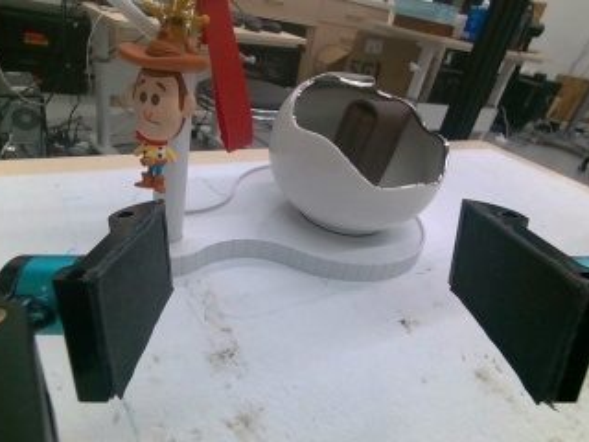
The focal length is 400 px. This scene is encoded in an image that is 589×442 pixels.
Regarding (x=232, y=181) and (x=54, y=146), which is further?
(x=54, y=146)

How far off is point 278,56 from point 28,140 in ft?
6.233

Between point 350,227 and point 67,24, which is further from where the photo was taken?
point 67,24

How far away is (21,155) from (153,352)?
59.12 inches

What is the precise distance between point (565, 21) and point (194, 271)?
15.799 feet

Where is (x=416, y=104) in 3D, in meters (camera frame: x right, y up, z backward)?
(0.692, 0.663, -2.296)

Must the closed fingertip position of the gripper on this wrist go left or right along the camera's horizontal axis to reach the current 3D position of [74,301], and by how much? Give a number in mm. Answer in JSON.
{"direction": "left", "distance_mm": 40}

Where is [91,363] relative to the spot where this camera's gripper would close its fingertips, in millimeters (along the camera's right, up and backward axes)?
(-39, -17, 47)

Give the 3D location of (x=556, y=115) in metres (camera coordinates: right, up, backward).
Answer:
(2.599, 1.052, -4.059)

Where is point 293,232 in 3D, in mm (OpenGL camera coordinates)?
(-1, -9, -300)

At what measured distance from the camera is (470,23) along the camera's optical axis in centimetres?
210.2

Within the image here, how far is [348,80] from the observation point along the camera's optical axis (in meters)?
0.316

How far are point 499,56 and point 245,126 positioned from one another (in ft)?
4.603

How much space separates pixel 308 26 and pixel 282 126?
2580mm

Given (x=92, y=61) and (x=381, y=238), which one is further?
(x=92, y=61)

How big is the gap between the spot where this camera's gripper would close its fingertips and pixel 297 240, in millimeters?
179

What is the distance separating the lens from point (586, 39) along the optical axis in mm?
3955

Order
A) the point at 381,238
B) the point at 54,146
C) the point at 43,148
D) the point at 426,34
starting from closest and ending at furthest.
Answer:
the point at 381,238
the point at 43,148
the point at 54,146
the point at 426,34

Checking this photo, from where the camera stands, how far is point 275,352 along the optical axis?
21.7 centimetres

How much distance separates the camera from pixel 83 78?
231.6 centimetres

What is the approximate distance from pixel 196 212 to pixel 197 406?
5.93 inches

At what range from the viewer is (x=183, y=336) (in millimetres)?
212

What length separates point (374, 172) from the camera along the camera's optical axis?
356mm

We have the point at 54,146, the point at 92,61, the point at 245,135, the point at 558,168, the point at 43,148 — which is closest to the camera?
the point at 245,135

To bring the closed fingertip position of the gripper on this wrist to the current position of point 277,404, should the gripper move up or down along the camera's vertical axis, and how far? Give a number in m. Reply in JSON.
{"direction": "down", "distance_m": 0.080}

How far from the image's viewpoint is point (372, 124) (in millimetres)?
339

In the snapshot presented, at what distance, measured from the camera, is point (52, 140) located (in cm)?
172.0
